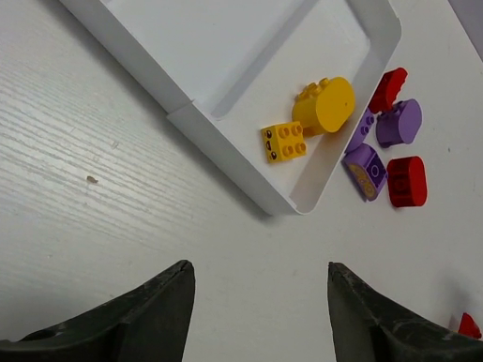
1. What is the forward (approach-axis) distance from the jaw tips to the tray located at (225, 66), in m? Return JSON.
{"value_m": 0.215}
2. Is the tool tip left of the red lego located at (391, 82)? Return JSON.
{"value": true}
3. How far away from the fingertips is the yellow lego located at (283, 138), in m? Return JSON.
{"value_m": 0.197}
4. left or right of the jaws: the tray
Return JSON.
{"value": "left"}
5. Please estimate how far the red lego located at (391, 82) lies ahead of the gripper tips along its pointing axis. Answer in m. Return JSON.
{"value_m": 0.313}
